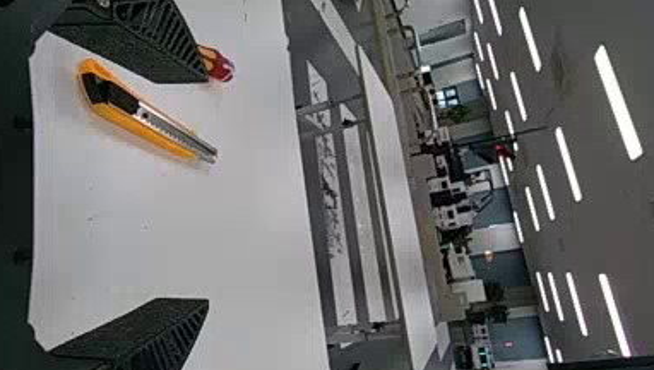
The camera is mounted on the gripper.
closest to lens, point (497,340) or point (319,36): Point (319,36).
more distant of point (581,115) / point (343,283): Point (581,115).
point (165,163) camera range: 1.2 ft.
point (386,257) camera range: 13.5 ft.
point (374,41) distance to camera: 23.8 ft.
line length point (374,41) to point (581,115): 12.9 ft.
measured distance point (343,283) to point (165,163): 8.4 ft.
